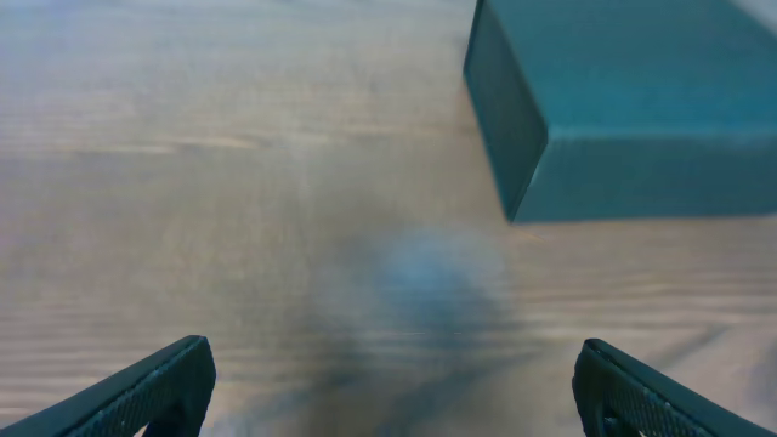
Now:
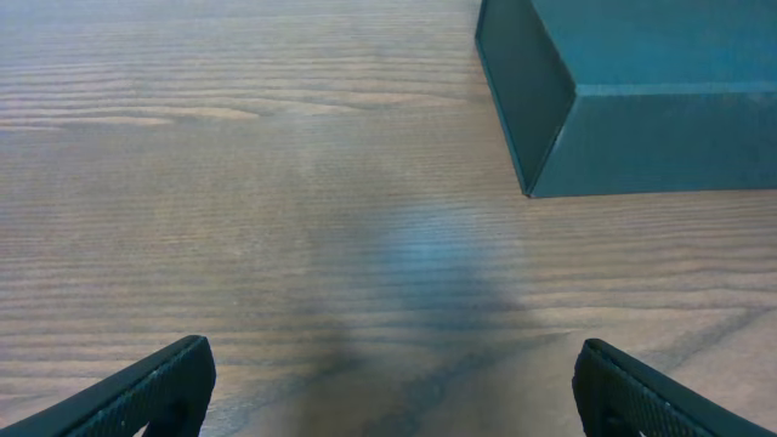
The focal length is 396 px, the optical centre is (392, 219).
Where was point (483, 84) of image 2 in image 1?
[471, 117]
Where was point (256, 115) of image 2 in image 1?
[258, 144]
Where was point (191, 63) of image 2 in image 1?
[195, 93]
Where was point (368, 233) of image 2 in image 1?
[363, 256]
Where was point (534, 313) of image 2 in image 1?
[520, 329]
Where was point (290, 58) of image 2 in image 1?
[290, 90]
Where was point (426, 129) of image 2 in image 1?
[417, 158]
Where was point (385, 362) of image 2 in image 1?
[379, 376]
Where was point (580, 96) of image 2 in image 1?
[553, 138]
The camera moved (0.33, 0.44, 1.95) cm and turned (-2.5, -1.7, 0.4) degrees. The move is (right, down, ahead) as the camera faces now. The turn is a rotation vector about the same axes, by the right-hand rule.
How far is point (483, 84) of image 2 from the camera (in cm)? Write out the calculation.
In image 1: (471, 117)
Lens distortion: small
Corrected for the turn = (471, 117) rotated by (2.5, 1.7, -0.4) degrees = (484, 97)
Shift in y = 97 - 84 = 13 px
Pixels from centre = 97 - 219 = -122 px
Depth = (focal length * move down - pixels from centre * move ahead) / shift = (396 * 0.44 - (-122) * 1.95) / 13 = (174.24 - (-237.9)) / 13 = 412.14 / 13 = 31.7 cm
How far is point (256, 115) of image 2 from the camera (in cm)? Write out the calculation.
In image 1: (258, 144)
Lens distortion: small
Corrected for the turn = (258, 144) rotated by (2.5, 1.7, -0.4) degrees = (269, 128)
Shift in x = 269 - 256 = 13 px
Pixels from centre = 269 - 392 = -123 px
Depth = (focal length * move right - pixels from centre * move ahead) / shift = (396 * 0.33 - (-123) * 1.95) / 13 = (130.68 - (-239.85)) / 13 = 370.53 / 13 = 28.5 cm
